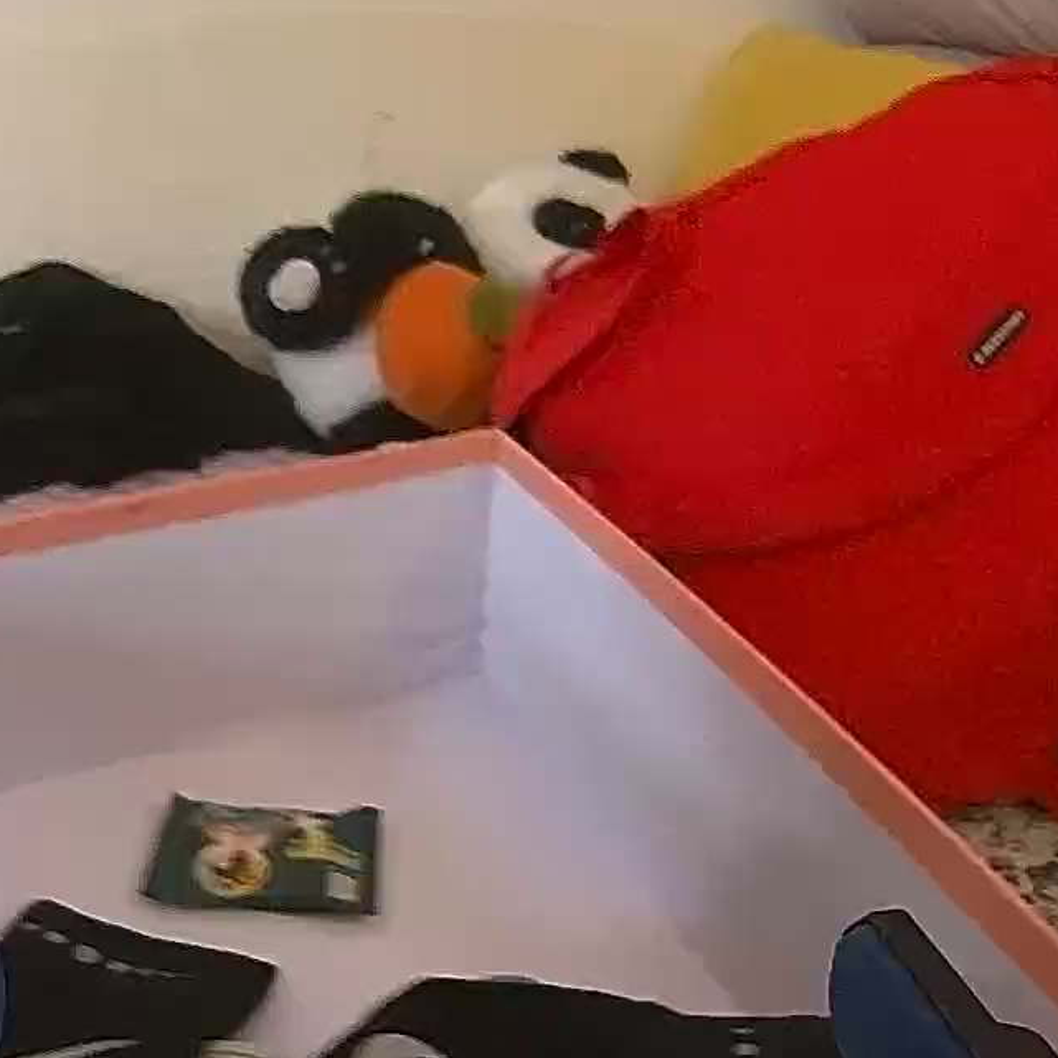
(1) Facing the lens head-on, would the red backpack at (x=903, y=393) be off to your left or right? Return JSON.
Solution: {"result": "left"}
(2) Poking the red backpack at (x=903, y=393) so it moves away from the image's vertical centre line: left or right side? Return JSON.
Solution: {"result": "left"}
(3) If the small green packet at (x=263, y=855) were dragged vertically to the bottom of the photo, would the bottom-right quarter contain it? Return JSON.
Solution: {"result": "no"}
